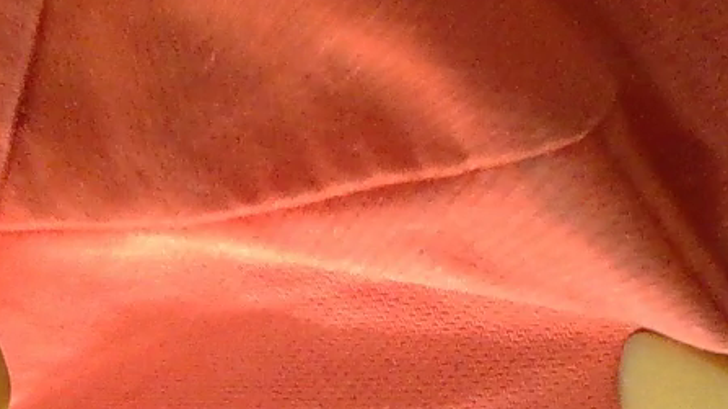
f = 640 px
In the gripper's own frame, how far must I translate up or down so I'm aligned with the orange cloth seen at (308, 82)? Up by 4.0 cm.
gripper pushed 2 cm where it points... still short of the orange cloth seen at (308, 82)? No.
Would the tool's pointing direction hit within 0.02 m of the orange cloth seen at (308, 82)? No.
